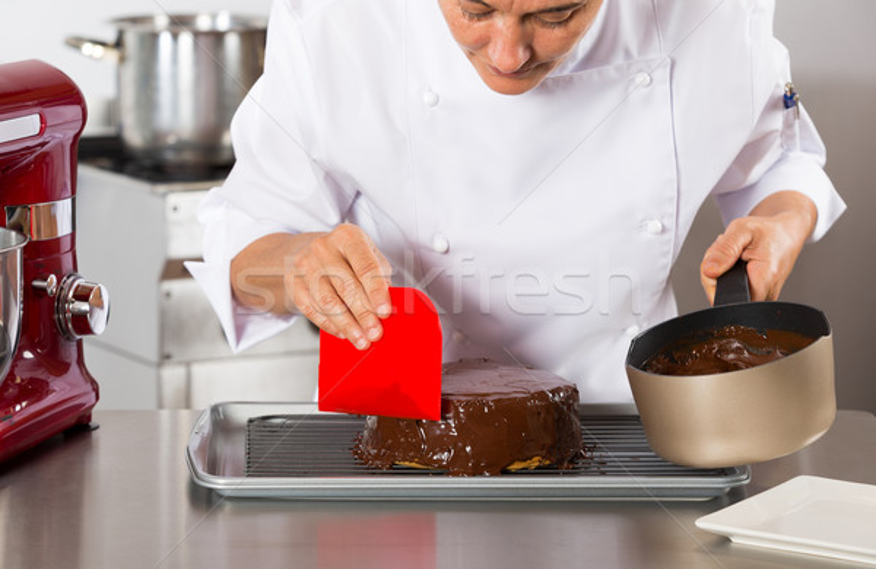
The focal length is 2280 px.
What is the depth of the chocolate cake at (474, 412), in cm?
188.1
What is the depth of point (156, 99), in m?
3.045
